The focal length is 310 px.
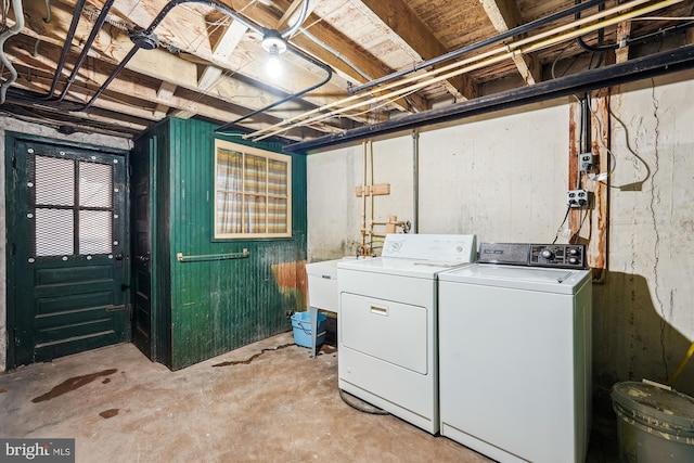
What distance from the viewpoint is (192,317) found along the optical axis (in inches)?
115

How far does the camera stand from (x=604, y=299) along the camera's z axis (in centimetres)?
212

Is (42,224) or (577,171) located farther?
(42,224)

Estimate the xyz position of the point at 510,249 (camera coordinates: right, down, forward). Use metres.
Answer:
(1.16, 0.13, 2.22)

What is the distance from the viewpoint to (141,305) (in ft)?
10.9

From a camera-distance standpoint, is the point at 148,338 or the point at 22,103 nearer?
the point at 22,103

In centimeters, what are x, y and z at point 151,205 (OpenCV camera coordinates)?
(-188, -25, 301)

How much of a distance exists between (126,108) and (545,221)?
345 centimetres

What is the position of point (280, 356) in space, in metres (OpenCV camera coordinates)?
(-0.66, 1.23, 3.10)

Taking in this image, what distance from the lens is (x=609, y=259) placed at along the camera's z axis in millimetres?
2100

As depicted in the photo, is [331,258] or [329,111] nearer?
[329,111]

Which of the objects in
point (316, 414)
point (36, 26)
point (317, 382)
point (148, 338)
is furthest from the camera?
point (148, 338)

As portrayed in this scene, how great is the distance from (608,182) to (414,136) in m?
1.52

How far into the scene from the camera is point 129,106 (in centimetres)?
263

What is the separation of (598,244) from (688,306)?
0.55 metres

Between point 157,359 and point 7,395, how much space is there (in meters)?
0.99

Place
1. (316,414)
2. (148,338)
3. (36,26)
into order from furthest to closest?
(148,338) → (316,414) → (36,26)

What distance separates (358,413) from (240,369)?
4.04 feet

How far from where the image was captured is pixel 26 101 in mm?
2223

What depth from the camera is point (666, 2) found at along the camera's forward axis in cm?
128

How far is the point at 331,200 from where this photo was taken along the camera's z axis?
3.69 meters

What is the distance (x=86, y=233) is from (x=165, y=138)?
1.41 m

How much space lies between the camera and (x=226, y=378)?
8.68ft
